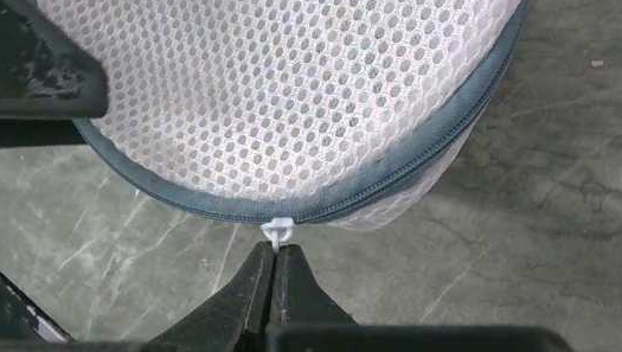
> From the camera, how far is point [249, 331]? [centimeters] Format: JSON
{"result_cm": 8.1}
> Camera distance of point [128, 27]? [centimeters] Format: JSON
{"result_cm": 16.5}
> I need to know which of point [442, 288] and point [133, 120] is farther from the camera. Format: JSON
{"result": "point [442, 288]"}
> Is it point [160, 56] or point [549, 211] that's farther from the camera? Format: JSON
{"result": "point [549, 211]"}
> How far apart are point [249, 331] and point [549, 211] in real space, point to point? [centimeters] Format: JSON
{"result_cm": 17.2}
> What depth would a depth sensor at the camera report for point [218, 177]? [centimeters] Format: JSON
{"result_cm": 14.3}
